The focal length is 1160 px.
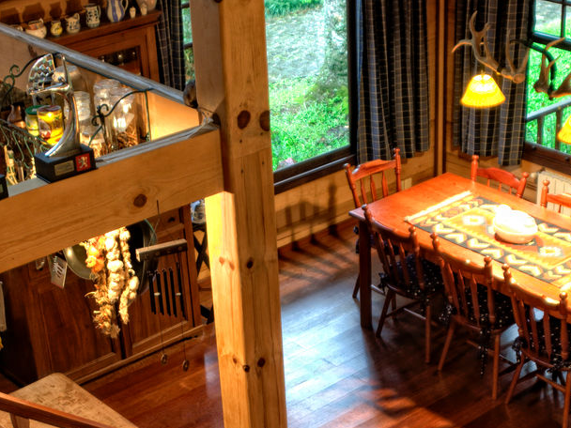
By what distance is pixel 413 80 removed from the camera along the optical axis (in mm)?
8326

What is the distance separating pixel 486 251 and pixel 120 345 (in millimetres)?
2161

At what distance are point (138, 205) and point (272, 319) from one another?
2.47 feet

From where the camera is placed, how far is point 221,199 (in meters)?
3.61

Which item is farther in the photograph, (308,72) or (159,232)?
(308,72)

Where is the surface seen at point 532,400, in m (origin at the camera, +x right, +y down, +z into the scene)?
(1.38, 1.04, 6.37)

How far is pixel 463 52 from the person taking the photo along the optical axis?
8.24 m

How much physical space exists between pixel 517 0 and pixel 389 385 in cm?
285

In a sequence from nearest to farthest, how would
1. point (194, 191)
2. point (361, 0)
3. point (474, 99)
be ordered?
1. point (194, 191)
2. point (474, 99)
3. point (361, 0)

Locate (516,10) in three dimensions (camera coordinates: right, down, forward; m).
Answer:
(1.54, -1.34, 7.81)

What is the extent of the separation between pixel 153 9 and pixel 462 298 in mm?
2361

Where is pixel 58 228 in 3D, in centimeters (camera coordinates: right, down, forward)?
(-62, 4, 319)

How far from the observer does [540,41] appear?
8.03 m

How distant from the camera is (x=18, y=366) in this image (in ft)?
21.3

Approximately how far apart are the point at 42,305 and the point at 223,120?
3.09 m

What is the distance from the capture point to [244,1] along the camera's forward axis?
338 cm

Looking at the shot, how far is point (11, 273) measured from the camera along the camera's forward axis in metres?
6.10

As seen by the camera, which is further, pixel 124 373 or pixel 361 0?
pixel 361 0

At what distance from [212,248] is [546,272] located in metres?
2.96

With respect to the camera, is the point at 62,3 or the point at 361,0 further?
the point at 361,0

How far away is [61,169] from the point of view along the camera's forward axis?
3.12 m

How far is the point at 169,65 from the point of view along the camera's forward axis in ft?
23.0

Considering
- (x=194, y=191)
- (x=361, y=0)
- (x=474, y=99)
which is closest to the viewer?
(x=194, y=191)
